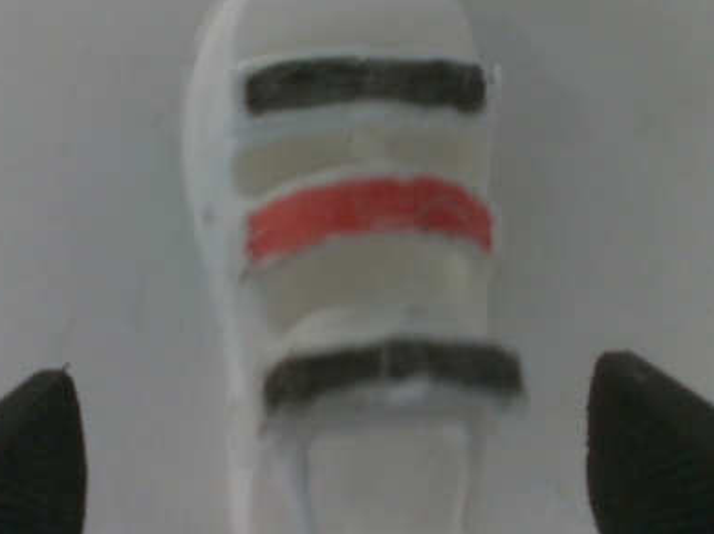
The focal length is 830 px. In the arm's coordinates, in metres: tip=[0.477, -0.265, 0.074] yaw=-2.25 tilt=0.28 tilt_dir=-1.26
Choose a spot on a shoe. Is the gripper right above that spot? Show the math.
Shoe: at (357, 227)
Where the gripper would land: (330, 379)
Gap right in the picture ~ 0.007 m
Gap up in the picture ~ 0.023 m
Picture right, in the arm's axes = (cos(yaw), sin(yaw)) = (cos(-2.25), sin(-2.25)) = (-0.628, -0.778)
Picture up, in the arm's axes = (-sin(yaw), cos(yaw)) = (0.778, -0.628)
Move = gap right * picture right + gap up * picture up = 0.007 * (-0.628, -0.778) + 0.023 * (0.778, -0.628) = (0.013, -0.020) m
New position = tip + move = (0.477, -0.265) + (0.013, -0.020) = (0.490, -0.285) m
Distance to move = sqrt(0.013**2 + (-0.020)**2) = 0.024 m
Lined up (within 0.02 m)? 0.024 >= 0.02, so no
